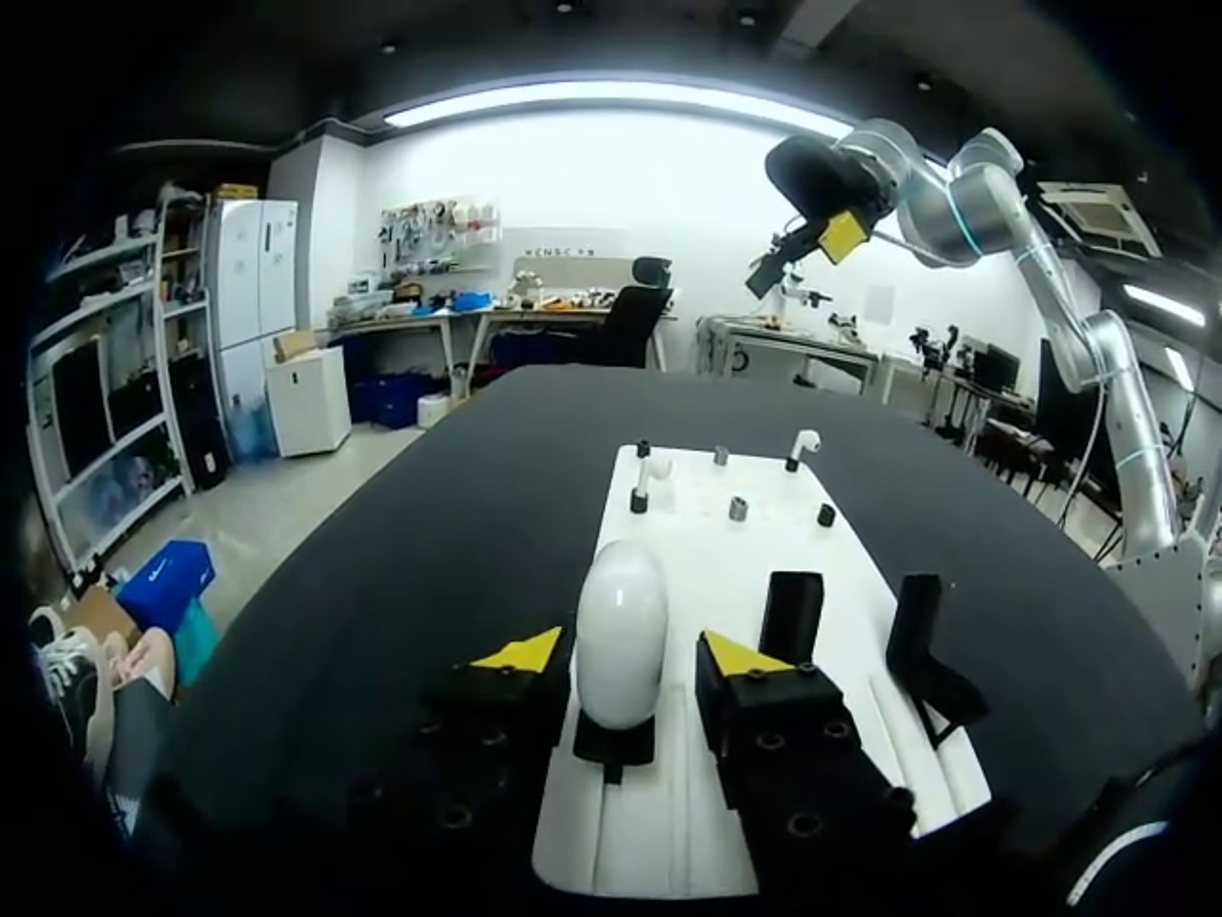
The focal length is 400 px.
Estimate the earbud case's real width, not how big it looks in the image. Say it as you would aloud.
two centimetres
Give me the range from the camera to the earbud case. Say it as you would aloud.
nine centimetres
